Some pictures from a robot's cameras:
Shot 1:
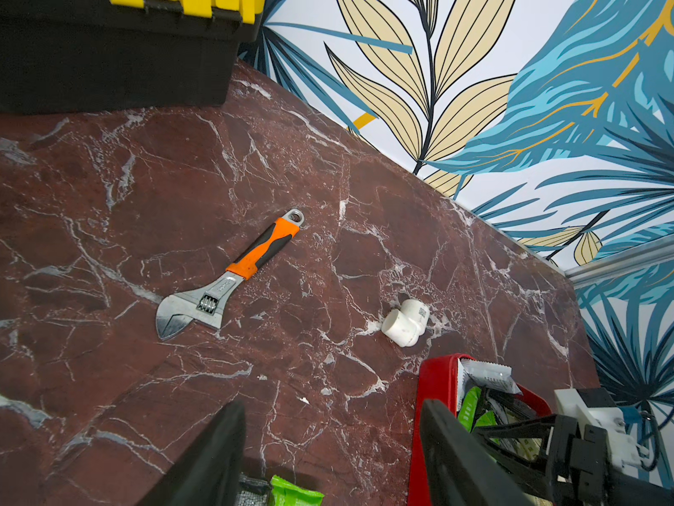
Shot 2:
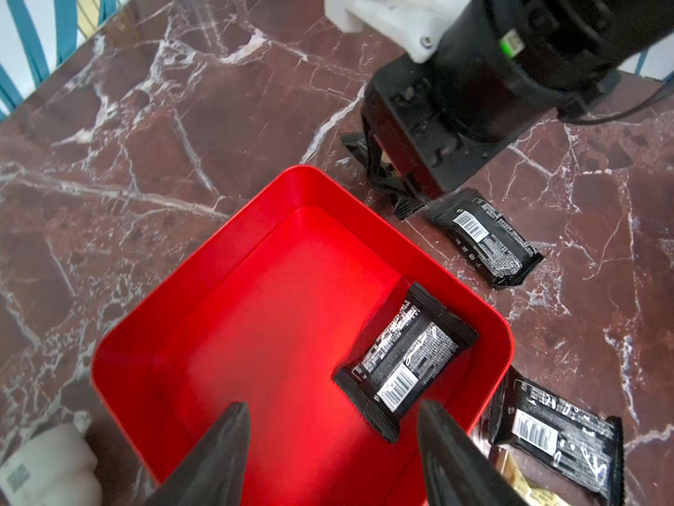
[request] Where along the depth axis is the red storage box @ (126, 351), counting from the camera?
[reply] about 18.2 cm
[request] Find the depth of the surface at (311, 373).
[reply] about 20.7 cm
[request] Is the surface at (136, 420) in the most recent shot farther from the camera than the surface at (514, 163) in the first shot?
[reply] no
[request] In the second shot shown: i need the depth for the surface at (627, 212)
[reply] about 26.1 cm
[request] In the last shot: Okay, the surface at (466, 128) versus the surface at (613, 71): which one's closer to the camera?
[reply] the surface at (613, 71)
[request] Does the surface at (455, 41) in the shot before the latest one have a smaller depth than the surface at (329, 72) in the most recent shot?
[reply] no
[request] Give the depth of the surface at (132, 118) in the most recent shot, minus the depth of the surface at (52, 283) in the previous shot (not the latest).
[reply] 7.0 cm
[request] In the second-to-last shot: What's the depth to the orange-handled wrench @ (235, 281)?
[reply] about 29.4 cm
